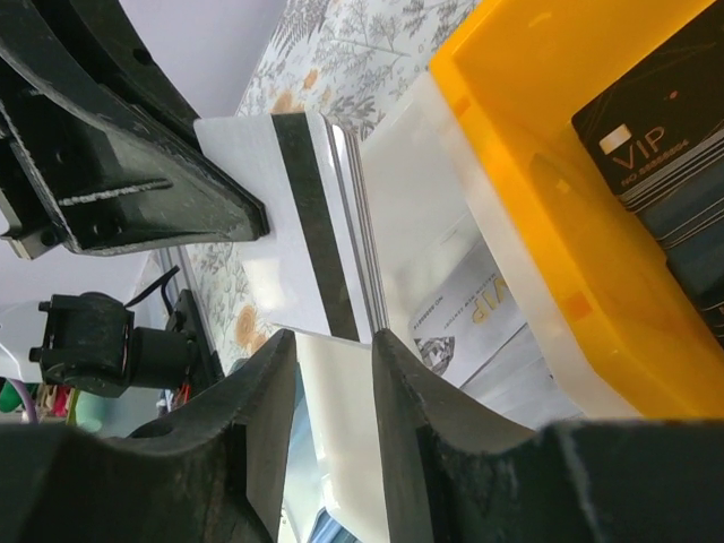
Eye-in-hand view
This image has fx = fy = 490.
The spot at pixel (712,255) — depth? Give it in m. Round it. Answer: Maybe 0.17m.
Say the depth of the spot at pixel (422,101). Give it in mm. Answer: The depth is 202mm.
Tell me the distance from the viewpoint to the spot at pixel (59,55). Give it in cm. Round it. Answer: It's about 16cm away.
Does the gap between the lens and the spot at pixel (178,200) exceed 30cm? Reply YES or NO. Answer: NO
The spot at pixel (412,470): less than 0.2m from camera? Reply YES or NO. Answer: YES
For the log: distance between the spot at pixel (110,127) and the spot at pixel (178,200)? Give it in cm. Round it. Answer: ~3cm
